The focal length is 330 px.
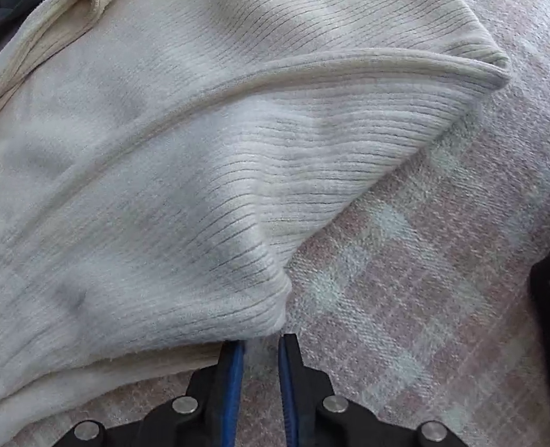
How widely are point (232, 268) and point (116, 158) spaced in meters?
0.073

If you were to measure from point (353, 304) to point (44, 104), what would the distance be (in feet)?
0.694

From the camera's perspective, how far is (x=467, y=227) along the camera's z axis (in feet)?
0.444

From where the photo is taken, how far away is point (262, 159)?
0.359ft

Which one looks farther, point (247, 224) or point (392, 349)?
point (392, 349)

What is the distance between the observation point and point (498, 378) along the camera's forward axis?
118 millimetres

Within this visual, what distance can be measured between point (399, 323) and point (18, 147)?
0.764 ft

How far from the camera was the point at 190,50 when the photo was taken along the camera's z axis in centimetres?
14.1

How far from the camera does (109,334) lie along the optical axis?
10.6 centimetres

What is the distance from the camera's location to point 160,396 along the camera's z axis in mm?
124

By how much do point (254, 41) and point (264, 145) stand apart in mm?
60

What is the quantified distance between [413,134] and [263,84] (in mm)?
61

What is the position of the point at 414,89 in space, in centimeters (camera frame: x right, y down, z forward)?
(5.5, -5.4, 11.4)

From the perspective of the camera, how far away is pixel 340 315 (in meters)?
0.136

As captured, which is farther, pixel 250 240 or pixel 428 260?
pixel 428 260

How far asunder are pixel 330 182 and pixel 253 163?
0.028 metres

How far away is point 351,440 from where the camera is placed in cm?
5.7

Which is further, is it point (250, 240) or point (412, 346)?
point (412, 346)

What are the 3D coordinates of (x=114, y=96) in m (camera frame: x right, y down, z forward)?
(-0.082, -0.068, 0.144)

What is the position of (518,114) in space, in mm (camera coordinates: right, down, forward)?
(141, -68, 142)

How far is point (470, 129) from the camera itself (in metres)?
0.144
